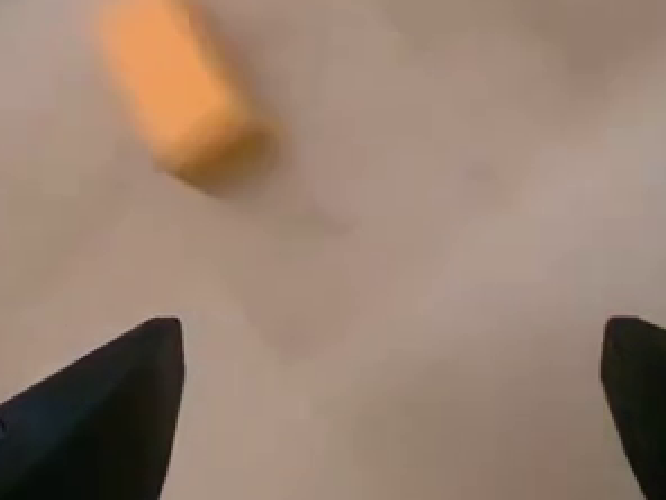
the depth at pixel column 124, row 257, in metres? The camera is 0.244 metres from pixel column 124, row 257.
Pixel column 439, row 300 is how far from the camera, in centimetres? 21.5 centimetres from the camera.
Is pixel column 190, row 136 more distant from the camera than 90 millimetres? Yes.
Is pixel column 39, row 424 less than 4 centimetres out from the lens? No.
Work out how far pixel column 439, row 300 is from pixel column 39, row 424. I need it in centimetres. 15.6 centimetres or so.
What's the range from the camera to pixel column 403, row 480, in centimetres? Close to 21.1 centimetres.
